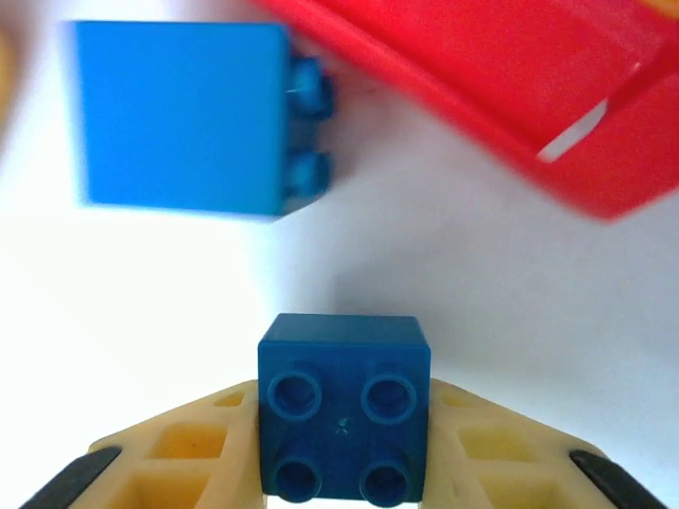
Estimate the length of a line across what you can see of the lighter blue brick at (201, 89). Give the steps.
Physical size ≈ 3.2 cm
Edge pixels: (200, 211), (203, 22)
Size in the image = √((203 − 200)² + (211 − 22)²) = 189 px
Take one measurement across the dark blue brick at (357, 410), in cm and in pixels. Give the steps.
Physical size ≈ 3.2 cm
Edge pixels: (258, 408), (427, 412)
Size in the image = √((427 − 258)² + (412 − 408)²) = 169 px
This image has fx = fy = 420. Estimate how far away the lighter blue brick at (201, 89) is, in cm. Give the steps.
Depth = focal length × physical size / size in the image = 420 × 3.2 / 189 = 7.1 cm
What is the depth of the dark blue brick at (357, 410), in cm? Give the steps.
Depth = focal length × physical size / size in the image = 420 × 3.2 / 169 = 8.0 cm
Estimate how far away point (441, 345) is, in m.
0.107
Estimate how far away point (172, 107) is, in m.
0.072
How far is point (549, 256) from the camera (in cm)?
9.9
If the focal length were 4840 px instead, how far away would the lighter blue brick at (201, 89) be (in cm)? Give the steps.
Depth = focal length × physical size / size in the image = 4840 × 3.2 / 189 = 81.9 cm
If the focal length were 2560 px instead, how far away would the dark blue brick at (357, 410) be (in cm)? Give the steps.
Depth = focal length × physical size / size in the image = 2560 × 3.2 / 169 = 48.5 cm
